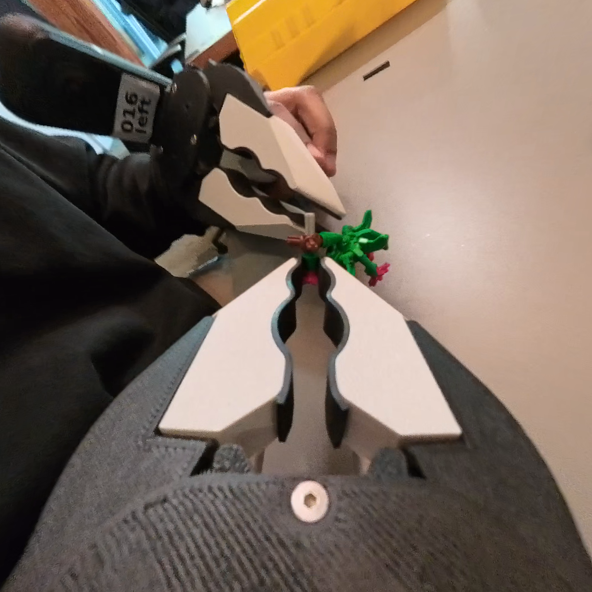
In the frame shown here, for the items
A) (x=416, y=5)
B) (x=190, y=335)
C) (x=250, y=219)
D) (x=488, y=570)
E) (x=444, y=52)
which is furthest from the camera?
(x=416, y=5)

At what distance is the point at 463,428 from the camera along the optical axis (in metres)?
0.06

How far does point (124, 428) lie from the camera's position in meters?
0.07

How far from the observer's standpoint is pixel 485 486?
0.180 ft

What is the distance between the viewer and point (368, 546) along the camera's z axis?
46mm

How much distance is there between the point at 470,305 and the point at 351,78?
1.141ft

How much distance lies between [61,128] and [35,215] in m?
0.10

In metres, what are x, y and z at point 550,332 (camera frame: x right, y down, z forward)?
(0.114, 0.016, 0.134)

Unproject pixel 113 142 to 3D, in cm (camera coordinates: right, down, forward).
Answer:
(-210.2, -179.7, 367.4)

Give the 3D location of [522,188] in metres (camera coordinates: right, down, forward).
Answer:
(0.136, -0.065, 0.177)

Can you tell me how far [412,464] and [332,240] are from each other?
0.10 meters

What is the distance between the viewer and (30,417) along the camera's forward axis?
16.9 centimetres

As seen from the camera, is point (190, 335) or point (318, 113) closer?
point (190, 335)

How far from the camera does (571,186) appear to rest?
0.16 metres

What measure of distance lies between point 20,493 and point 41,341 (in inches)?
3.65

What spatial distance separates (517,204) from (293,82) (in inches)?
15.53

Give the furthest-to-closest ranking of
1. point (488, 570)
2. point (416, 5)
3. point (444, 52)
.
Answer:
point (416, 5)
point (444, 52)
point (488, 570)

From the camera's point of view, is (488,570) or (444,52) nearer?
(488,570)

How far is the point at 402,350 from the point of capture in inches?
3.25

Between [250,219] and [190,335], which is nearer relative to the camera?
[190,335]

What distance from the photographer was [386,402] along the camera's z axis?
0.07m

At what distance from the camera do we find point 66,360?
19.8 centimetres

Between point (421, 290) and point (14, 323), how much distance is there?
0.26 m
